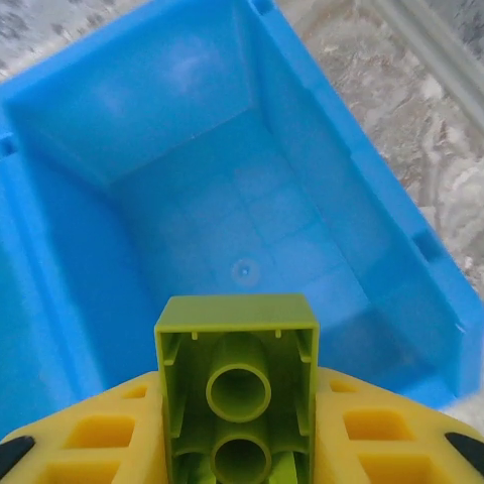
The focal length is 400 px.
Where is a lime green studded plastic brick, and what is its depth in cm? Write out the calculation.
Location: (237, 355)
Endpoints: (162, 389), (315, 389)
Size in pixels = 315 - 162 = 153 px
Physical size ≈ 2.8 cm
Distance from the camera = focal length × physical size / size in pixels = 400 × 2.8 / 153 = 7.3 cm
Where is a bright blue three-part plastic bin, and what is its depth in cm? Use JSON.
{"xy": [182, 155], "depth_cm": 29.2}
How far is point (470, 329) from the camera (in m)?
0.142
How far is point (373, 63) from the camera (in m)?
0.301
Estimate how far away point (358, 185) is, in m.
0.172
